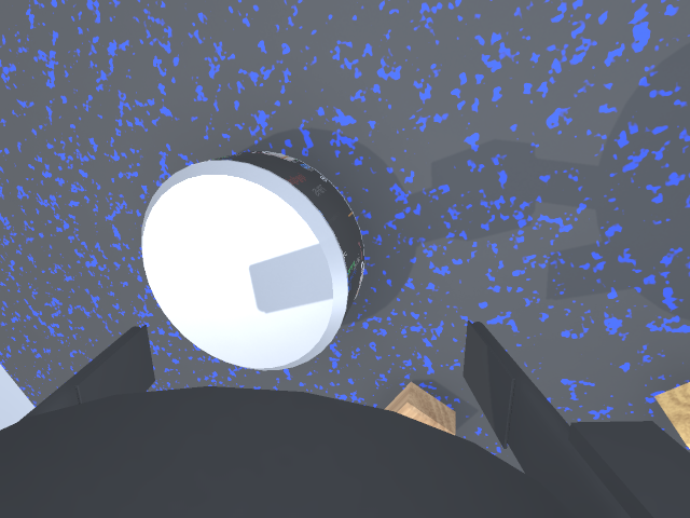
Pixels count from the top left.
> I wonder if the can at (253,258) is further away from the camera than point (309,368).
no
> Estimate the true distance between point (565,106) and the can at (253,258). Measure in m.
I get 0.114 metres.
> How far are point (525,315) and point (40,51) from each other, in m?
Approximately 0.233 metres.
